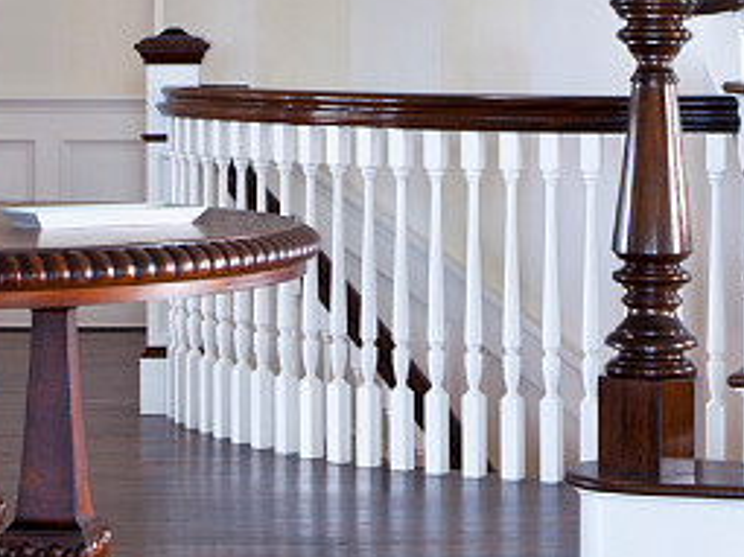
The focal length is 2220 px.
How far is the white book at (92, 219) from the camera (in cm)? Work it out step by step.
Edge pixels: (6, 217), (204, 213)
Physical size ≈ 29.3 cm
Apparent size = √((204 - 6)² + (217 - 213)²) = 198 px
Distance = focal length × physical size / apparent size = 2220 × 29.3 / 198 = 328.5 cm
